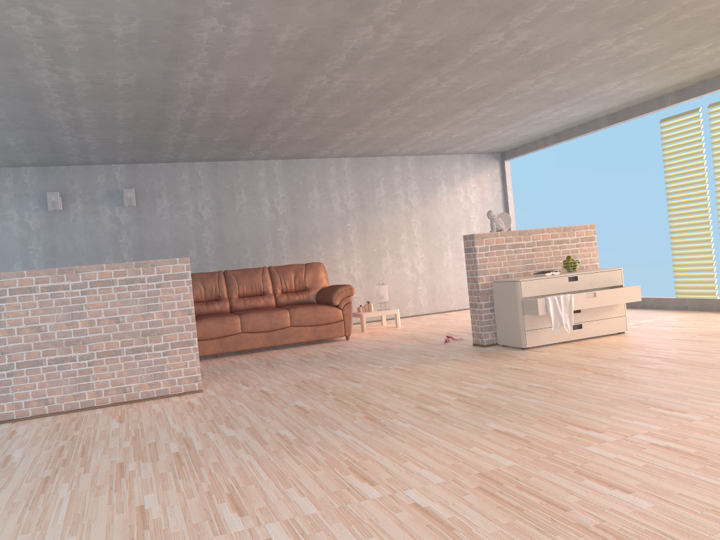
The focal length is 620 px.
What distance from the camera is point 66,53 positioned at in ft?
13.7

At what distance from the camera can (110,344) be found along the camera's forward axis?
15.2 ft

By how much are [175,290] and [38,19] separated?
80.7 inches

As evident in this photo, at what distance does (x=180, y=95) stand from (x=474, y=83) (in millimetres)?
2683

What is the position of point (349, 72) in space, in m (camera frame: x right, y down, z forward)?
(-0.08, -1.64, 5.17)

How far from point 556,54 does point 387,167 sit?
14.5 ft

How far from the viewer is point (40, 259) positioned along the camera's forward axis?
7758 mm

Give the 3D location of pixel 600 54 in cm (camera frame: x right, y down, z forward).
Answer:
(206, -185, 534)

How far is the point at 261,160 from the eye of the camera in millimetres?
8783

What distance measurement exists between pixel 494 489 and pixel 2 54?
159 inches

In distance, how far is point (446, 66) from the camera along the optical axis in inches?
207

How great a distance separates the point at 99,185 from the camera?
8.02 metres

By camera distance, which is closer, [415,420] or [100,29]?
[415,420]

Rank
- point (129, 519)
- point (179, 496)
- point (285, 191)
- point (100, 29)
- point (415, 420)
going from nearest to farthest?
point (129, 519)
point (179, 496)
point (415, 420)
point (100, 29)
point (285, 191)

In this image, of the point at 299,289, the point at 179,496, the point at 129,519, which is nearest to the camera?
the point at 129,519

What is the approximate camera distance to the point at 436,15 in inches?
163

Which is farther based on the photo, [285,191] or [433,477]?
[285,191]

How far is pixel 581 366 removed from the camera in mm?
4437

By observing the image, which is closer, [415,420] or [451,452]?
[451,452]

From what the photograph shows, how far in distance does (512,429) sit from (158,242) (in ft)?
20.8

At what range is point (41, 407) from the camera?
446cm

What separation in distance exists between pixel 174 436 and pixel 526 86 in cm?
466

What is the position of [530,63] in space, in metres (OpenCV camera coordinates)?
(1.48, -1.79, 5.42)
